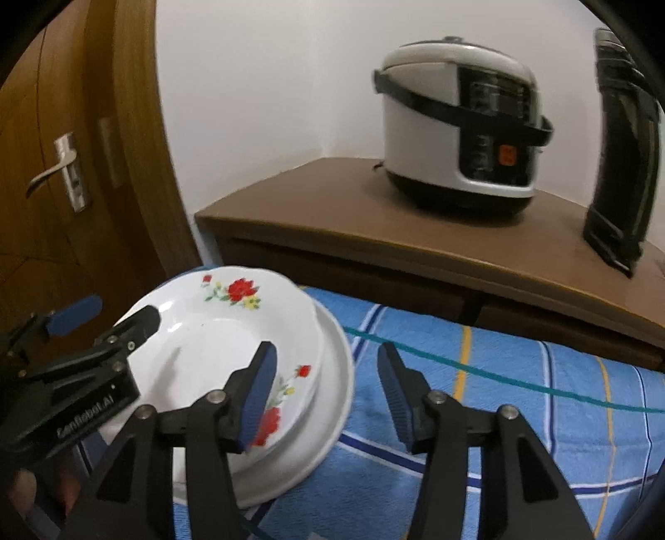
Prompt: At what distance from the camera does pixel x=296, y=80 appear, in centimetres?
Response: Approximately 42.0cm.

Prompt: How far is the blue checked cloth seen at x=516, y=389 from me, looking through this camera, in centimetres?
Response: The depth is 13.3cm.

